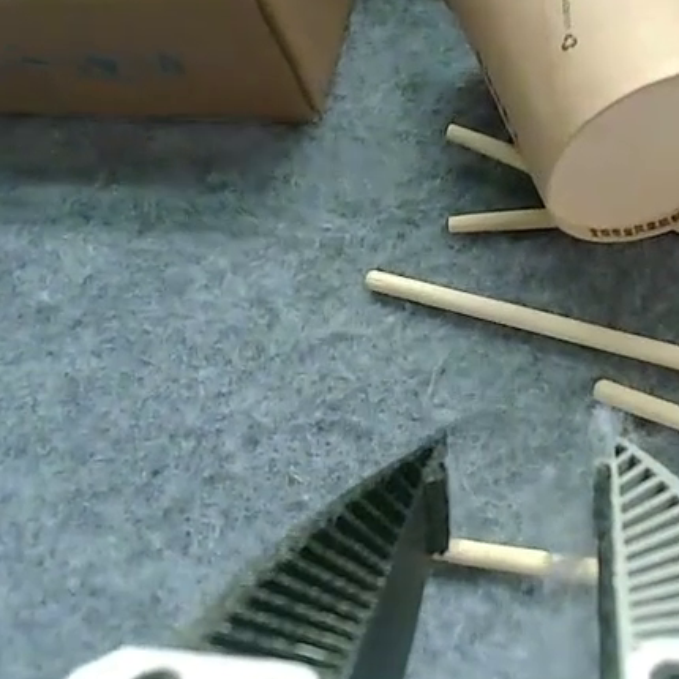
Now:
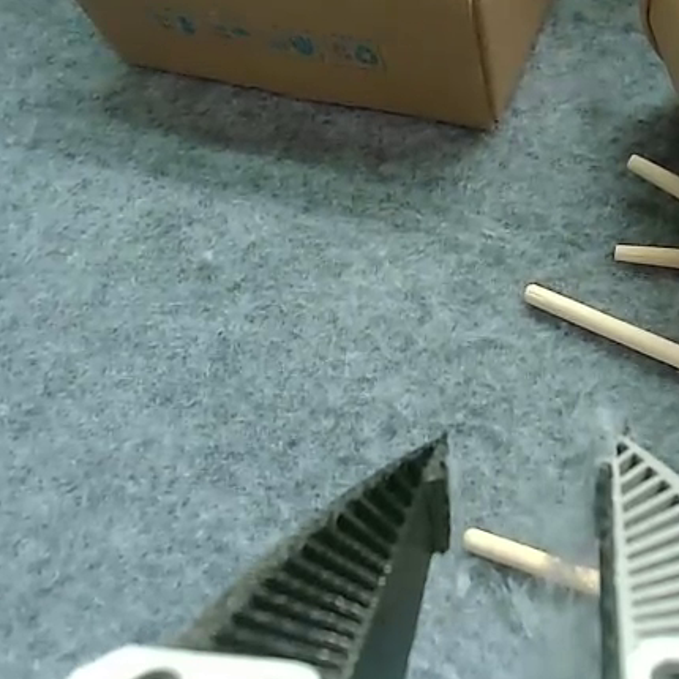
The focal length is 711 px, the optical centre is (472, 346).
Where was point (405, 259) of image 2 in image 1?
[246, 267]
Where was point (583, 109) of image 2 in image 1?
[402, 86]
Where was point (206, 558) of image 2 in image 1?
[81, 604]
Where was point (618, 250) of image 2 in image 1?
[451, 222]
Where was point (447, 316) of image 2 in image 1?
[295, 317]
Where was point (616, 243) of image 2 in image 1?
[449, 215]
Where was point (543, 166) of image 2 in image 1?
[371, 149]
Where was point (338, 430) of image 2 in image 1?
[200, 450]
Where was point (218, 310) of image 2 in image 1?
[62, 351]
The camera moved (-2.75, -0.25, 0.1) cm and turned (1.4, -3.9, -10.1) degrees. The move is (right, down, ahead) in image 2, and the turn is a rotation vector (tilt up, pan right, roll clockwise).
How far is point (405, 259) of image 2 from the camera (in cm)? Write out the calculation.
Match in image 1: (246, 267)
Lens distortion: small
Corrected for the turn = (246, 267) rotated by (-1.4, 3.9, 10.1) degrees = (314, 252)
Disparity in x = 314 − 405 = -91 px
Pixels from centre = 314 − 472 = -158 px
Depth = (focal length × move right − pixels from centre × move ahead) ÷ disparity = (711 × (-2.75) − (-158) × 0.1) ÷ (-91) = (-1955.25 − (-15.8)) ÷ (-91) = -1939.45 ÷ (-91) = 21.3 cm
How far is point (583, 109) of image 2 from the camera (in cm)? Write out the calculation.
Match in image 1: (402, 86)
Lens distortion: small
Corrected for the turn = (402, 86) rotated by (-1.4, 3.9, 10.1) degrees = (495, 102)
Disparity in x = 495 − 583 = -88 px
Pixels from centre = 495 − 472 = 23 px
Depth = (focal length × move right − pixels from centre × move ahead) ÷ disparity = (711 × (-2.75) − 23 × 0.1) ÷ (-88) = (-1955.25 − 2.3) ÷ (-88) = -1957.55 ÷ (-88) = 22.2 cm
